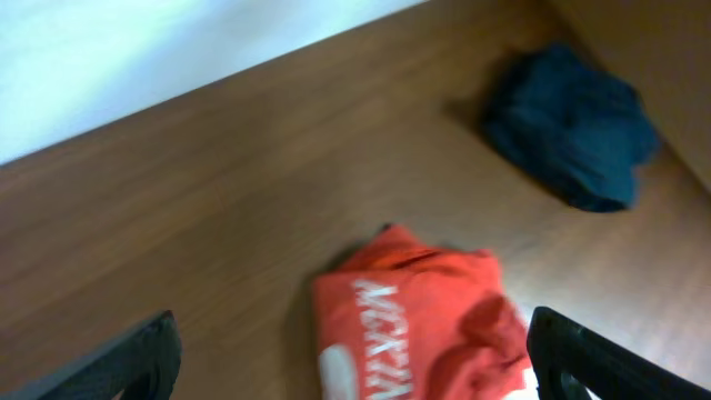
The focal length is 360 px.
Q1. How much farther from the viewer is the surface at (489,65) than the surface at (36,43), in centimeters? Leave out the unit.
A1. 33.4

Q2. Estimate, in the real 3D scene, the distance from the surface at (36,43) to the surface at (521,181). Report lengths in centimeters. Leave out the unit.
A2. 57.8

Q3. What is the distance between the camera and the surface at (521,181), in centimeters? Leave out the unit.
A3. 55.0

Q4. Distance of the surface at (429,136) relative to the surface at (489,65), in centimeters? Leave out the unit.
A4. 20.3

